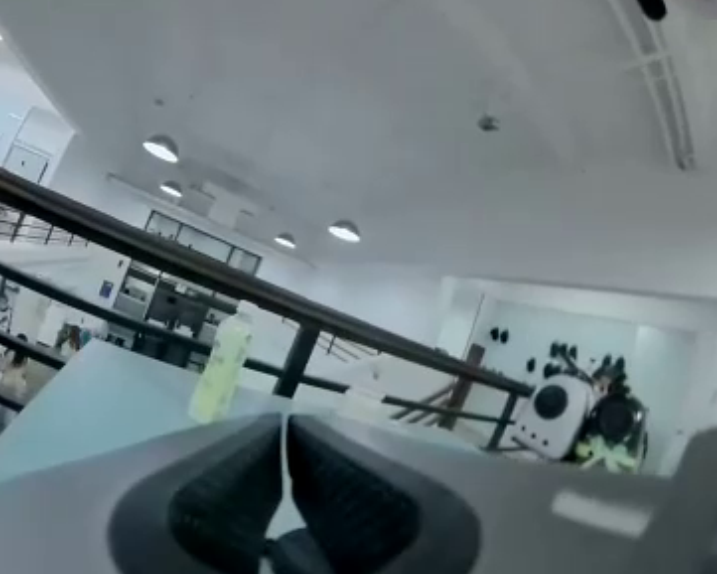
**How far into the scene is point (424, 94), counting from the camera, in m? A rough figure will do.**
roughly 2.96 m

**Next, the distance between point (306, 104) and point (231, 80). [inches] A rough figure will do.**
roughly 42 in

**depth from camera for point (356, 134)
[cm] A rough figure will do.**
roughly 381 cm

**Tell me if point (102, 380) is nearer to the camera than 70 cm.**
yes

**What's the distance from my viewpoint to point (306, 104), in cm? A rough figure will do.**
roughly 346 cm

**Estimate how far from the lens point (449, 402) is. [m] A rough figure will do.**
roughly 3.51 m

